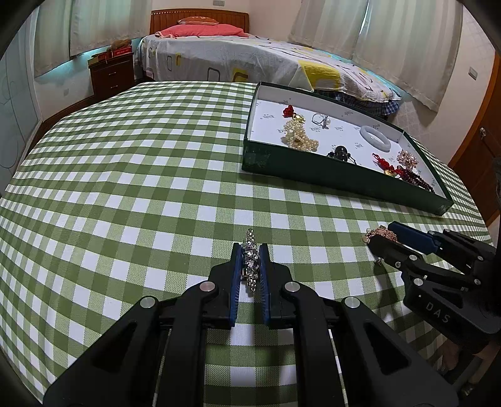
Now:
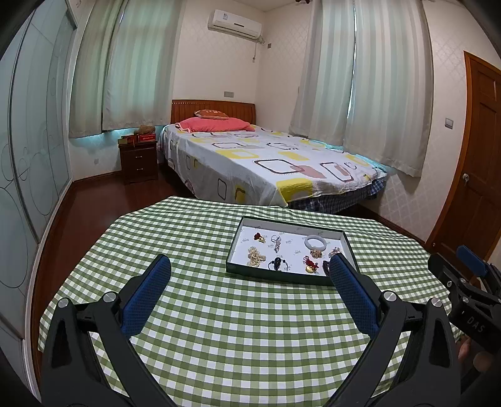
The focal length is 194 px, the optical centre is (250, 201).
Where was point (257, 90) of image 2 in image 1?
[252, 0]
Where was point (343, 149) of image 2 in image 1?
[352, 63]
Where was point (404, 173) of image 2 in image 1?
[420, 102]
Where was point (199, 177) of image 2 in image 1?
[183, 75]
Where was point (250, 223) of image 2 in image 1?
[271, 94]
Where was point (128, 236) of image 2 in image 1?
[61, 139]
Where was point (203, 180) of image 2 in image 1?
[188, 77]
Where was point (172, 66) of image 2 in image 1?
out of view
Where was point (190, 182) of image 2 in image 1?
hidden
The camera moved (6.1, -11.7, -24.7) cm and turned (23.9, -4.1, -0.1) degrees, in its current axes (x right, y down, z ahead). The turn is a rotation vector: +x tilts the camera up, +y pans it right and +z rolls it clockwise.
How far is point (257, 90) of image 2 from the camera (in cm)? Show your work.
Same point in image 1: (252, 0)
Lens distortion: too large to triangulate
Depth ≈ 275.1 cm
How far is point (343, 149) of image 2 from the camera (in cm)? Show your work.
Same point in image 1: (352, 63)
Lens distortion: too large to triangulate
Depth ≈ 185.6 cm
